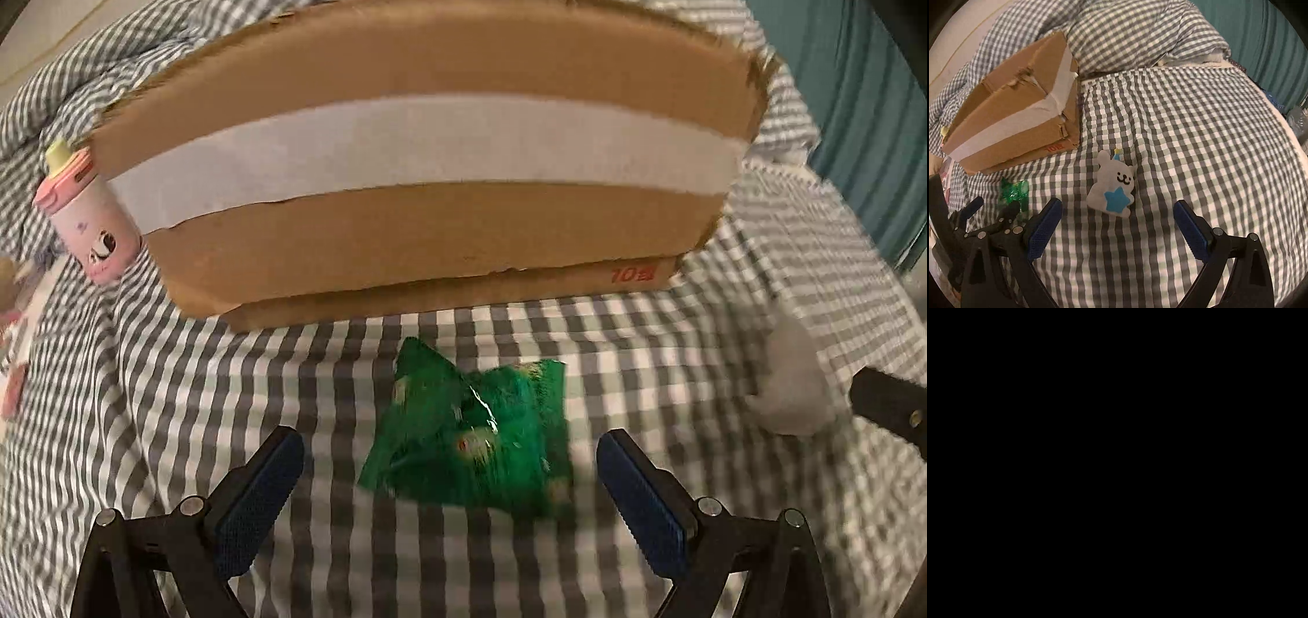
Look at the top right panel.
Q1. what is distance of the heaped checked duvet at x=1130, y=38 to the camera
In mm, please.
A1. roughly 232 mm

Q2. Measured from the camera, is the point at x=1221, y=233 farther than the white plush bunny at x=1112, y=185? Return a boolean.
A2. false

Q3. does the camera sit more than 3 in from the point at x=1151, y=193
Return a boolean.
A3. true

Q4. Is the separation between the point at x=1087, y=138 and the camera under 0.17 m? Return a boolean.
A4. false

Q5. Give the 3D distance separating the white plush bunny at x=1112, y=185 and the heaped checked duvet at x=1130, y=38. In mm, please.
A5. roughly 296 mm

